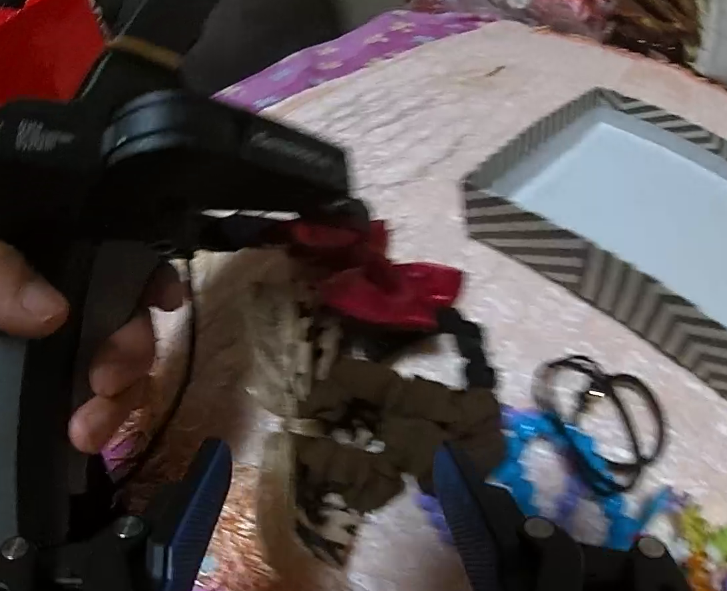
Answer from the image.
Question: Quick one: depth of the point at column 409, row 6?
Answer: Approx. 87.9 centimetres.

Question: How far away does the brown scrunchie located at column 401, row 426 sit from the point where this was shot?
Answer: Approx. 14.2 centimetres.

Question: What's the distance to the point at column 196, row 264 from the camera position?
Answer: Approx. 27.3 centimetres.

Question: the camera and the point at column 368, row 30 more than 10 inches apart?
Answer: Yes.

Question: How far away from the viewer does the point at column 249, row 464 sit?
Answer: Approx. 16.2 centimetres.

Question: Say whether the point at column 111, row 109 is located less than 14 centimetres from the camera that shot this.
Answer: Yes.

